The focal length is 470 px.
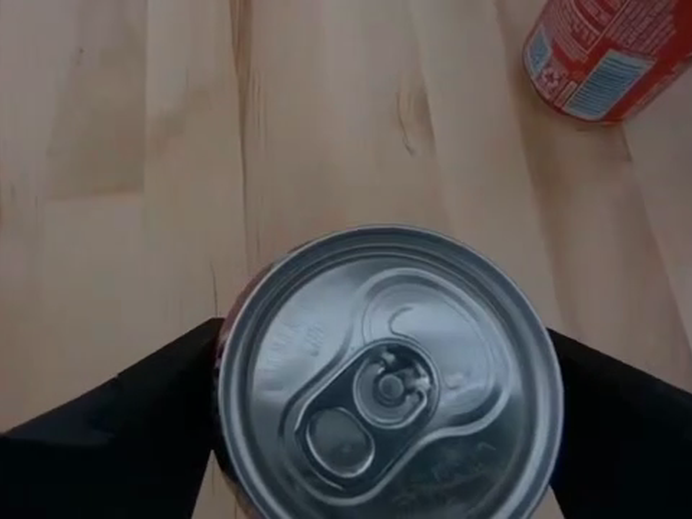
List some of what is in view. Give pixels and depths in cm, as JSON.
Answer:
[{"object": "counter", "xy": [78, 144], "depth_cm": 22.0}]

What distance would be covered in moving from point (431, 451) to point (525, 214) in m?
0.17

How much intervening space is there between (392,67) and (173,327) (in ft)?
0.54

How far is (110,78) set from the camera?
0.23m

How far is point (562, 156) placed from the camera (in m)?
0.23

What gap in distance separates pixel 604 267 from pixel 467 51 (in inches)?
4.95

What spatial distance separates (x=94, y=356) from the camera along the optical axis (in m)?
0.19

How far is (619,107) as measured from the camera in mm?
211

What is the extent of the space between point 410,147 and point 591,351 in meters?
0.15

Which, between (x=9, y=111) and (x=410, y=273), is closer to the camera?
(x=410, y=273)

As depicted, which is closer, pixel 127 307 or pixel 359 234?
pixel 359 234

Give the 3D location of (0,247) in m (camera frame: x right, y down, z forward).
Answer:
(-0.157, -0.006, 0.204)

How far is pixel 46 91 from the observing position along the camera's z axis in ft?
0.75

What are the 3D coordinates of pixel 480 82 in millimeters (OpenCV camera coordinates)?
(67, -88, 236)

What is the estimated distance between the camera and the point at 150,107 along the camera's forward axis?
0.23 m

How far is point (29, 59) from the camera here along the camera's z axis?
9.16 inches

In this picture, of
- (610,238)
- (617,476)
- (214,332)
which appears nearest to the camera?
(617,476)

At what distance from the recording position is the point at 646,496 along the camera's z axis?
0.215ft
